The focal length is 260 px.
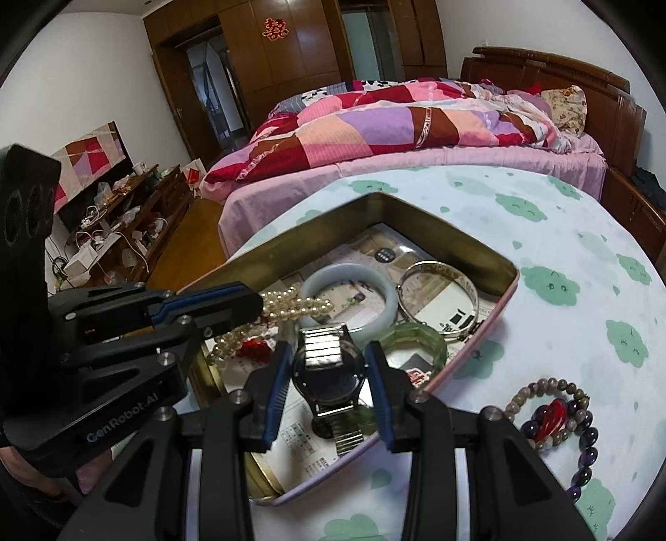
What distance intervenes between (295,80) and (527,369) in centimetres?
334.6

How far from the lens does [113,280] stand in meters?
1.106

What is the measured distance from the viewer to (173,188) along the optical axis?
1786 mm

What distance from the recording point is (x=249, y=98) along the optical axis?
2424 mm

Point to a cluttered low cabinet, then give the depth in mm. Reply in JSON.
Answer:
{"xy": [113, 233], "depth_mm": 1098}

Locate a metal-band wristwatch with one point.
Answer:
(329,375)

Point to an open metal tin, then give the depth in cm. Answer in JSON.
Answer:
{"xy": [291, 246], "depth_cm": 20.3}

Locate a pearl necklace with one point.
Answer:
[291, 306]

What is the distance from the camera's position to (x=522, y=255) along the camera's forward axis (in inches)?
7.38

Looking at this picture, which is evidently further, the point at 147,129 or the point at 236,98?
the point at 236,98

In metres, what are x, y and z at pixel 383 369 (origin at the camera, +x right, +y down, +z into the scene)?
(0.023, 0.033, 0.094)

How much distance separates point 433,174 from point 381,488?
347 millimetres

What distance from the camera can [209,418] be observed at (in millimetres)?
65

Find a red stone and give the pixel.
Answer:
[554,412]

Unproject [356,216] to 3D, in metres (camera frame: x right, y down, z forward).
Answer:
(0.029, -0.062, 0.226)

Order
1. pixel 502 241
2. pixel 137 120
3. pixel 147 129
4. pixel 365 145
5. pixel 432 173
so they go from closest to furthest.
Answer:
pixel 502 241
pixel 432 173
pixel 365 145
pixel 137 120
pixel 147 129

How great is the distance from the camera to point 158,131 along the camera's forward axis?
1983mm

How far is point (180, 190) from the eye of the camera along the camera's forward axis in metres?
1.905

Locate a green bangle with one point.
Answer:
(421, 337)

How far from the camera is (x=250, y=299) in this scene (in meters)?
0.133

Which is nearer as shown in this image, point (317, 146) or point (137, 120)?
point (317, 146)

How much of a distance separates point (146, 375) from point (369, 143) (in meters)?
0.849

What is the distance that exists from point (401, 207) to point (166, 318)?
19.3 centimetres
